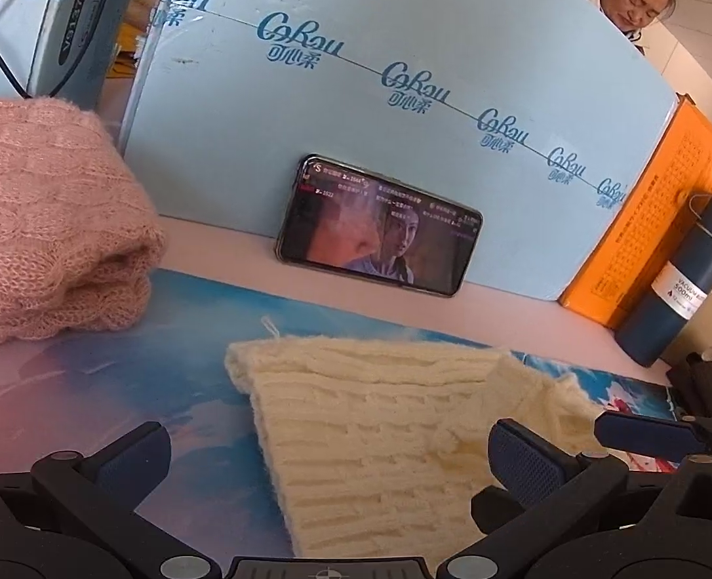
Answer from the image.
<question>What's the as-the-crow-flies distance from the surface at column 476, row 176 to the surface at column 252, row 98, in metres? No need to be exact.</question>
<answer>0.19 metres</answer>
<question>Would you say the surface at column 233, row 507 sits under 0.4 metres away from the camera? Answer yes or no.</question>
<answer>Yes</answer>
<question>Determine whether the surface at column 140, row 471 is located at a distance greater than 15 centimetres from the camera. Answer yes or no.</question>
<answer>No</answer>
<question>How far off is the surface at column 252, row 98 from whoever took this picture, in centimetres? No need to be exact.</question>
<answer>28 centimetres</answer>
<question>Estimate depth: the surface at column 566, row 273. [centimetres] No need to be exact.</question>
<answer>50 centimetres</answer>
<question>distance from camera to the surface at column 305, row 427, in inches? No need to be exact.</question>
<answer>7 inches</answer>
